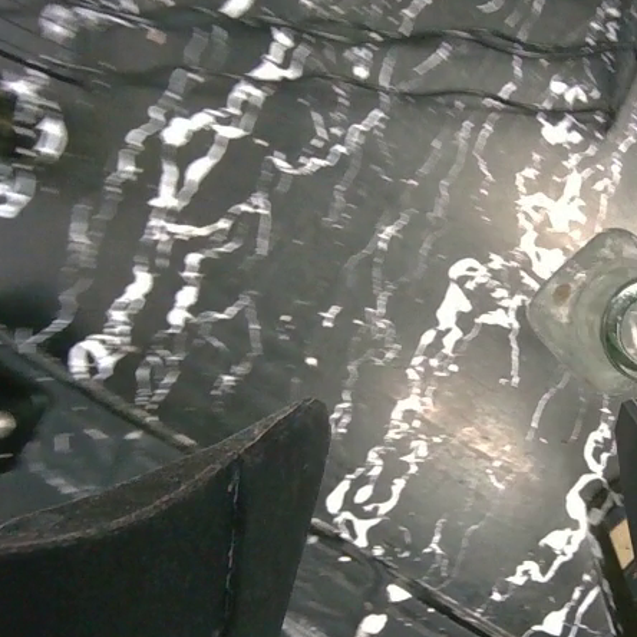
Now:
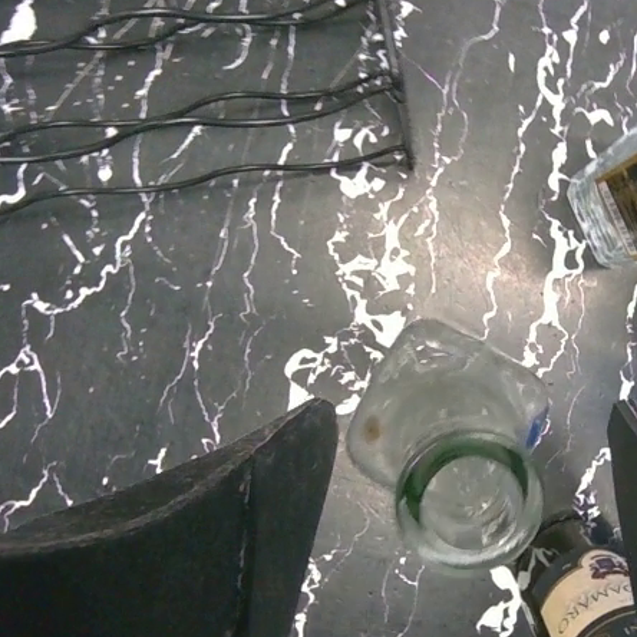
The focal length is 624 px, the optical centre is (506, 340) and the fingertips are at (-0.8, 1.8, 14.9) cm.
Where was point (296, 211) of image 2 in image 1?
[499, 141]
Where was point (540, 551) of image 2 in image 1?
[615, 495]
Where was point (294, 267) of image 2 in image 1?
[484, 188]
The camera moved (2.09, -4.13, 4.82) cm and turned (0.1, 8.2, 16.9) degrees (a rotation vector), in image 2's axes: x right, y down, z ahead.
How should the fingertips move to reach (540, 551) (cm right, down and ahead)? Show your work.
Match in image 1: (615, 495)
Lens distortion: small
Corrected for the turn = (615, 495) rotated by (-0.1, -8.2, -16.9) degrees = (565, 468)
Shift in y = 468 - 551 = -83 px
Pixels from centre = 468 - 340 = 128 px
Depth = (focal length · move down - pixels from centre · move ahead) / shift = (624 · (-4.13) - 128 · 4.82) / (-83) = (-2577.12 - 616.96) / (-83) = -3194.08 / (-83) = 38.5 cm
Right of the camera = (x - centre x) · depth / focal length = (540 - 506) · 38.5 / 624 = 2.1 cm
Down from the camera = (y - centre y) · depth / focal length = (551 - 340) · 38.5 / 624 = 13.0 cm
Offset = (right, down, depth) - fingertips = (2.1, 13.0, 38.5) - (-0.8, 1.8, 14.9) = (2.9, 11.2, 23.6) cm
Between the fingers? no
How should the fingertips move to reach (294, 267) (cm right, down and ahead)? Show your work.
Match in image 1: (484, 188)
Lens distortion: small
Corrected for the turn = (484, 188) rotated by (-0.1, -8.2, -16.9) degrees = (350, 213)
Shift in x = 350 - 294 = 56 px
Pixels from centre = 350 - 506 = -156 px
Depth = (focal length · move right - pixels from centre · move ahead) / shift = (624 · 2.09 - (-156) · 4.82) / 56 = (1304.16 - (-751.92)) / 56 = 2056.08 / 56 = 36.7 cm
Right of the camera = (x - centre x) · depth / focal length = (294 - 506) · 36.7 / 624 = -12.5 cm
Down from the camera = (y - centre y) · depth / focal length = (267 - 340) · 36.7 / 624 = -4.3 cm
Offset = (right, down, depth) - fingertips = (-12.5, -4.3, 36.7) - (-0.8, 1.8, 14.9) = (-11.7, -6.1, 21.8) cm
Between the fingers? no
